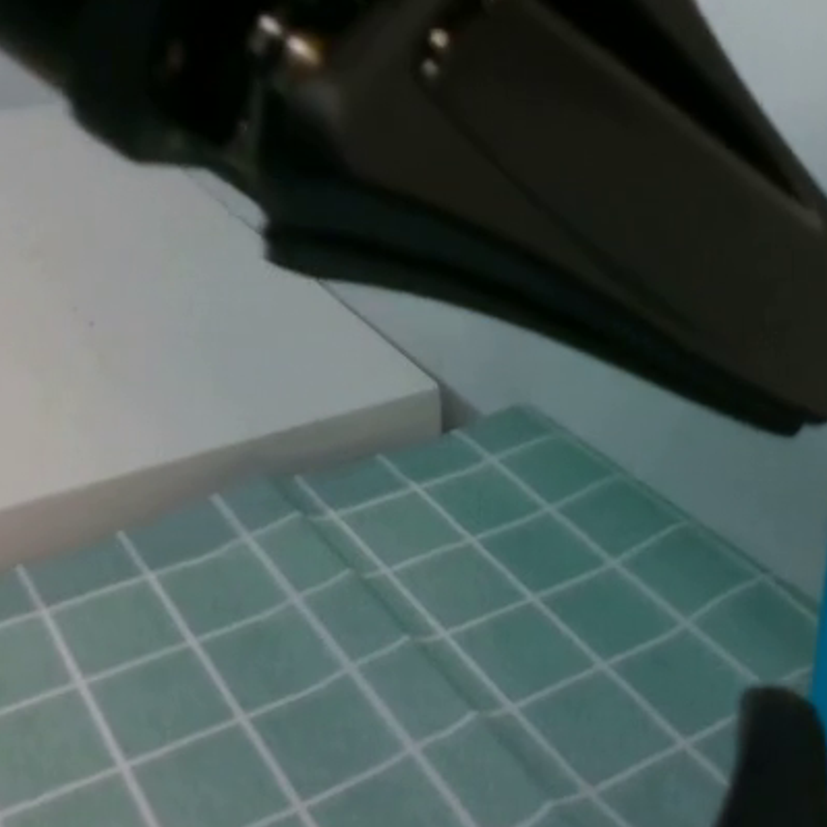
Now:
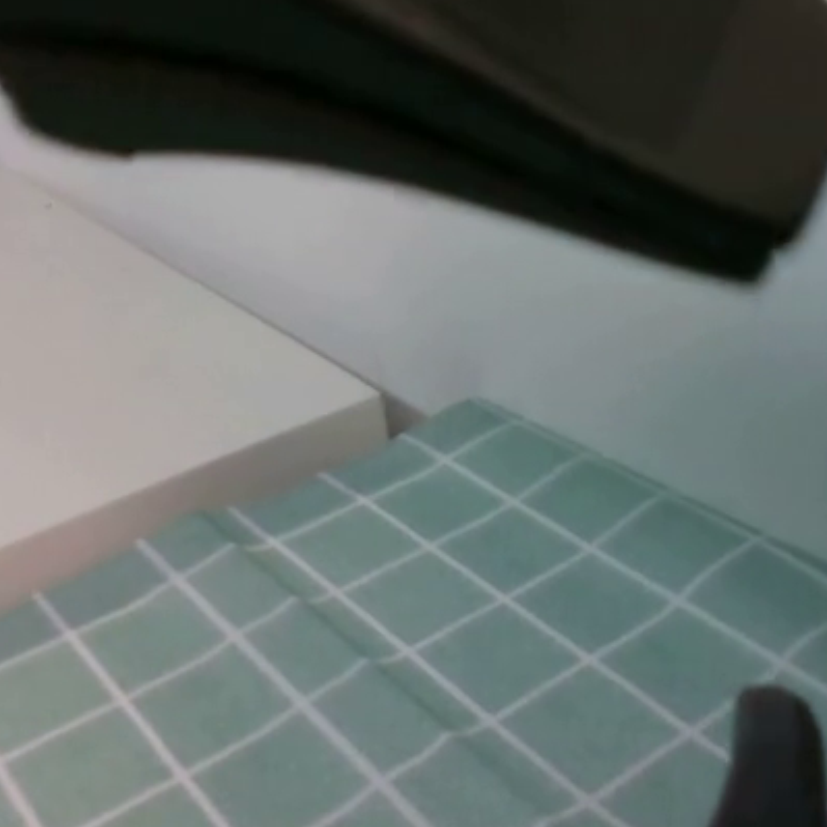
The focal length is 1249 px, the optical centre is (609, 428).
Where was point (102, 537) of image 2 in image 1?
[177, 486]
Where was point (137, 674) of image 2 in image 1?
[207, 620]
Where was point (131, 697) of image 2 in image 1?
[201, 640]
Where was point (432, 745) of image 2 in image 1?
[459, 721]
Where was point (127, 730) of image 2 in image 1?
[196, 670]
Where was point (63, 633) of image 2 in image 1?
[143, 573]
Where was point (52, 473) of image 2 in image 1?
[137, 419]
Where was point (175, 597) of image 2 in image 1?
[244, 554]
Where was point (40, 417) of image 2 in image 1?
[128, 363]
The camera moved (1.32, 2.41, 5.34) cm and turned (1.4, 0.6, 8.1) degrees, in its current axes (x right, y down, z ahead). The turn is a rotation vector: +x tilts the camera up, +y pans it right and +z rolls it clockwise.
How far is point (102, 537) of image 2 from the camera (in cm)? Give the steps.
Match in image 1: (177, 486)
Lens distortion: small
Corrected for the turn = (177, 486) rotated by (-1.4, -0.6, -8.1) degrees = (176, 578)
Shift in x = 176 − 102 = 74 px
Pixels from centre = 176 − 609 = -433 px
Depth = (focal length × move right − pixels from centre × move ahead) ÷ shift = (1249 × 1.32 − (-433) × 5.34) ÷ 74 = (1648.68 − (-2312.22)) ÷ 74 = 3960.9 ÷ 74 = 53.5 cm
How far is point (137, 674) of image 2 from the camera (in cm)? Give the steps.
Match in image 1: (207, 620)
Lens distortion: small
Corrected for the turn = (207, 620) rotated by (-1.4, -0.6, -8.1) degrees = (224, 708)
Shift in x = 224 − 137 = 87 px
Pixels from centre = 224 − 609 = -385 px
Depth = (focal length × move right − pixels from centre × move ahead) ÷ shift = (1249 × 1.32 − (-385) × 5.34) ÷ 87 = (1648.68 − (-2055.9)) ÷ 87 = 3704.58 ÷ 87 = 42.6 cm
